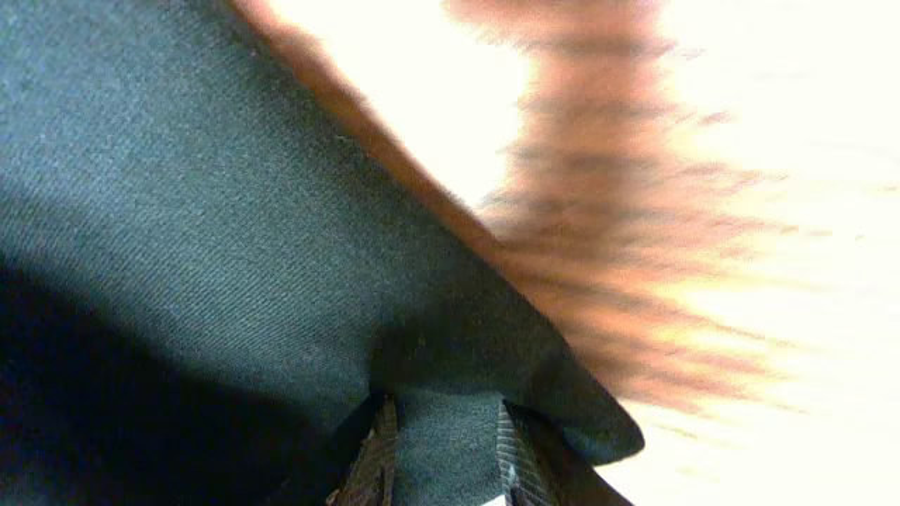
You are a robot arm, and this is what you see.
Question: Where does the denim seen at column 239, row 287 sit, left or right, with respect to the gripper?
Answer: My answer: left.

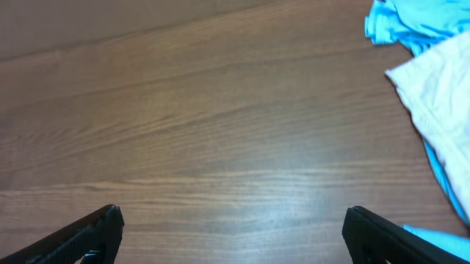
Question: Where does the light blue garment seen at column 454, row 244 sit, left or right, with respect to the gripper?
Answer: My answer: right.

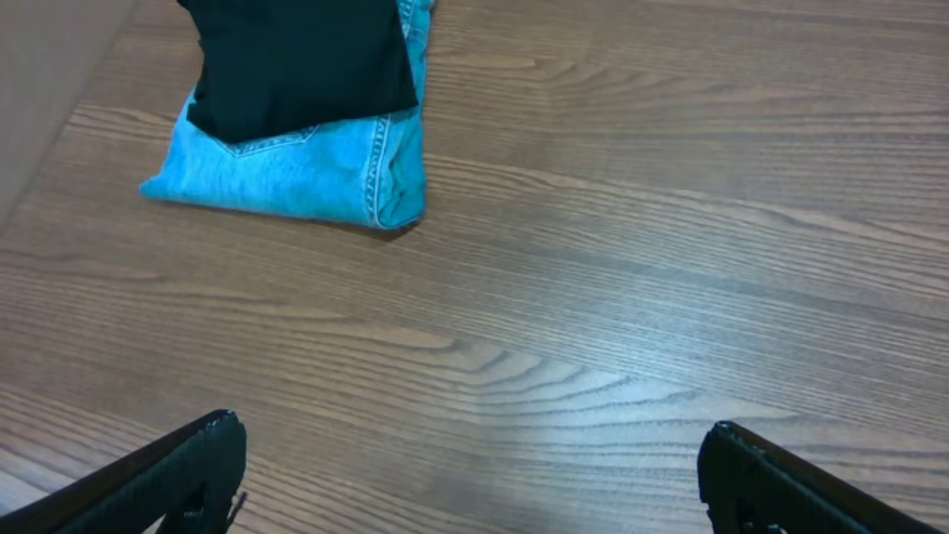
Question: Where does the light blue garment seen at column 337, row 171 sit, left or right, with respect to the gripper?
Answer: My answer: left.

